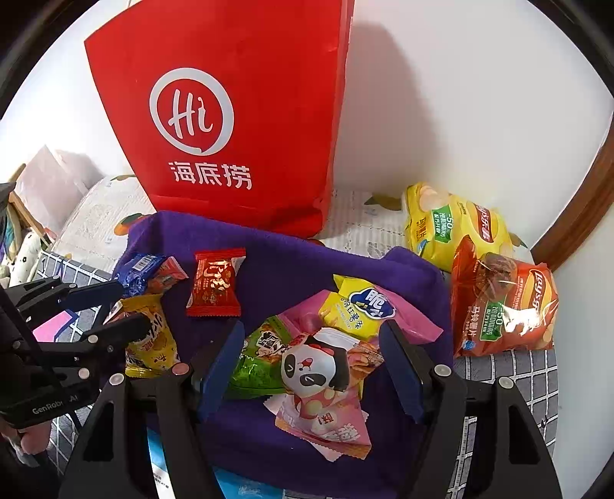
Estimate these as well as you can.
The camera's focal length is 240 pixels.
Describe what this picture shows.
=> Colourful snack packets lie in and around a purple fabric container, with a red bag standing behind it and black gripper parts in the foreground.
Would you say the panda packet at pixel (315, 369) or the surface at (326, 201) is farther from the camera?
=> the surface at (326, 201)
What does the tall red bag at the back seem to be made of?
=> Paper, by the look of it
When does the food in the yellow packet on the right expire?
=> I can't tell its expiry date from this photo.
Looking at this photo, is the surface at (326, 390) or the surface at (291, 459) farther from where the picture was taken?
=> the surface at (291, 459)
